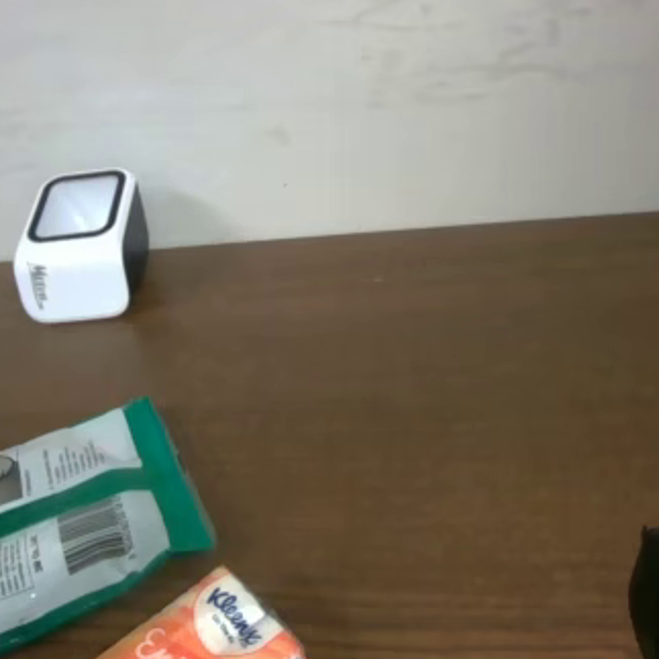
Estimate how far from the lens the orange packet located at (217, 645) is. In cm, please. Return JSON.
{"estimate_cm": 23.3}

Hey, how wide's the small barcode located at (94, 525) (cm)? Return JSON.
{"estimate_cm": 3.0}

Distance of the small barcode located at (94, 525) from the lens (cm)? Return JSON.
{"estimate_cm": 31.7}

